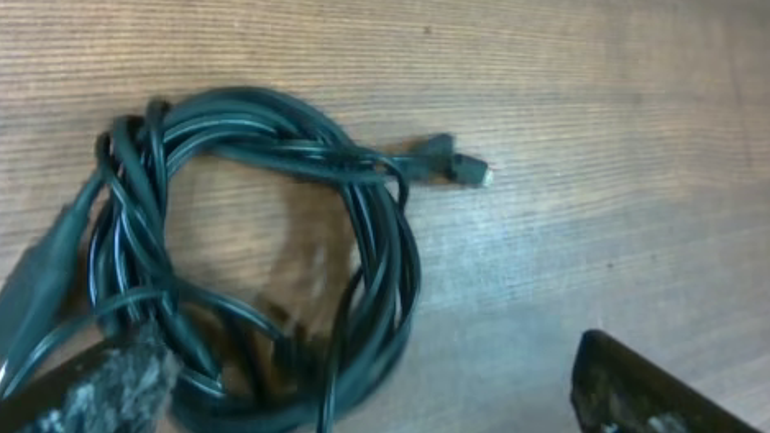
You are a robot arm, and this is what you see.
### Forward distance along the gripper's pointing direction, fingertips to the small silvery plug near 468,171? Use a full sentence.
In the pointing direction, the distance still to close between the jaws and the small silvery plug near 468,171 is 3.9 inches.

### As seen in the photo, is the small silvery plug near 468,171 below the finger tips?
No.

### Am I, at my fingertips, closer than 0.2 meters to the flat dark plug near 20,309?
yes

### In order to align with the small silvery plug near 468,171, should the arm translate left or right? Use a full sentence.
In the photo, the small silvery plug near 468,171 is found to the right of the gripper.

